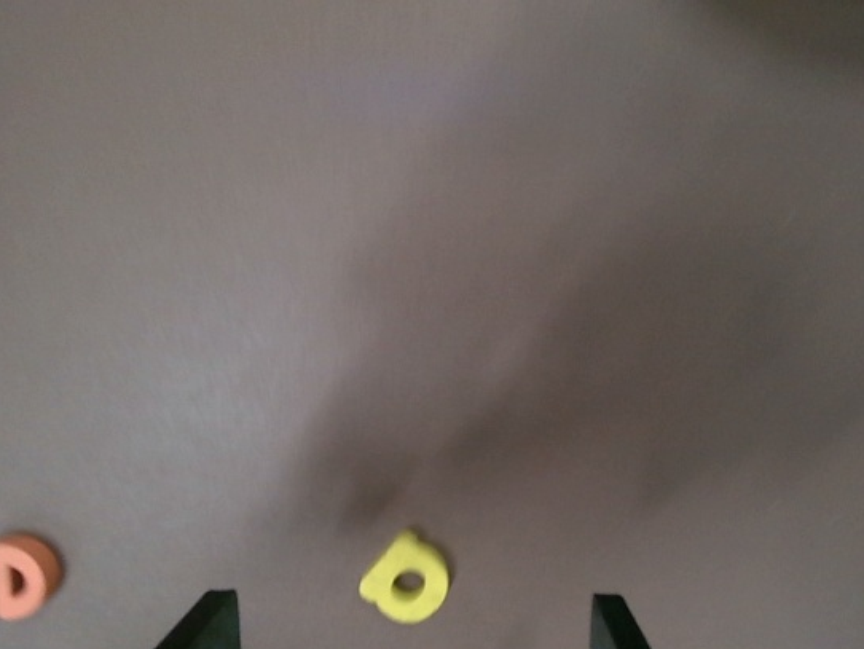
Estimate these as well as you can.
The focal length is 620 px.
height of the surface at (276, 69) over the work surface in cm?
Roughly 0.0 centimeters.
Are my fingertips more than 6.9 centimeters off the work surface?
No.
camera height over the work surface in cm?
Roughly 19.3 centimeters.
